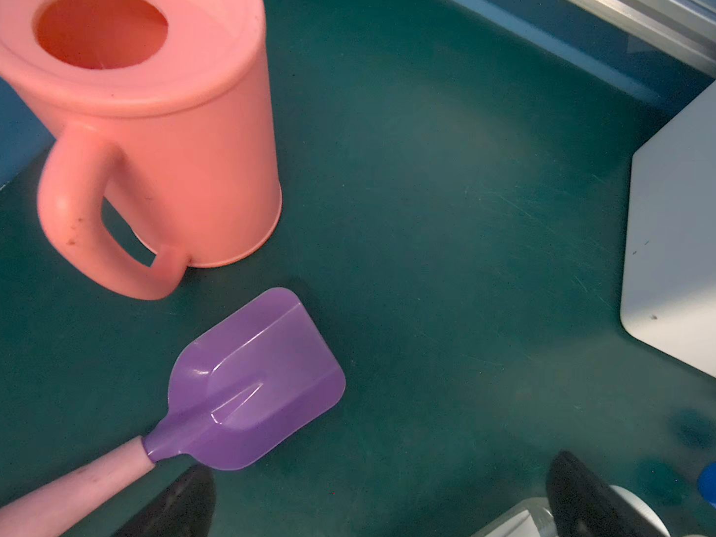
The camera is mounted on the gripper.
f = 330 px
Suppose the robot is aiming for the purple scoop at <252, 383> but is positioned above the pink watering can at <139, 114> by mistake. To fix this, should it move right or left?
right
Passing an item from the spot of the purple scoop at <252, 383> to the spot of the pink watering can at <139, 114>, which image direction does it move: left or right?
left
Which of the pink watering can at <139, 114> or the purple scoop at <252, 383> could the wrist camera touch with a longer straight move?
the purple scoop
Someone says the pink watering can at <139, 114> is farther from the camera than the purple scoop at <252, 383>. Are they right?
no
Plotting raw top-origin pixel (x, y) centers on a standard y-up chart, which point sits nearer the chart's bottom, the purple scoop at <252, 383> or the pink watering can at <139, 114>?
the pink watering can
